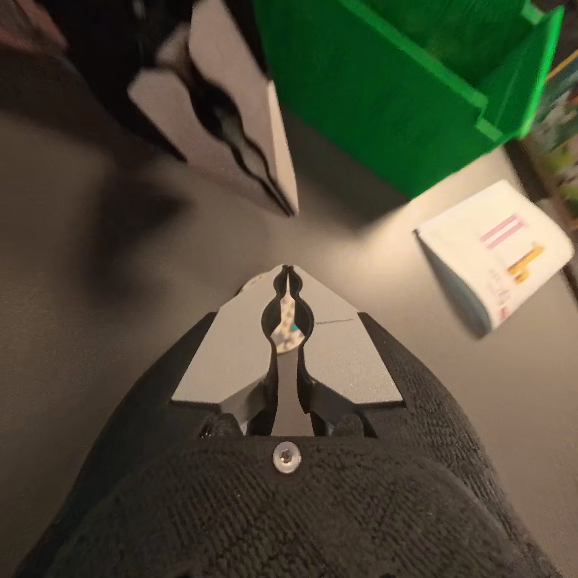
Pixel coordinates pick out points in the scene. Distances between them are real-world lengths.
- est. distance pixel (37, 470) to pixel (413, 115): 346 mm
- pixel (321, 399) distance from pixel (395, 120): 232 mm
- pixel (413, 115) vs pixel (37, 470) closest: Pixel (37, 470)
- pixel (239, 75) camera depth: 117 mm
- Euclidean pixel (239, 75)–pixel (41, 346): 196 mm
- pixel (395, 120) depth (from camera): 202 mm
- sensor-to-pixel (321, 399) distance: 70 mm
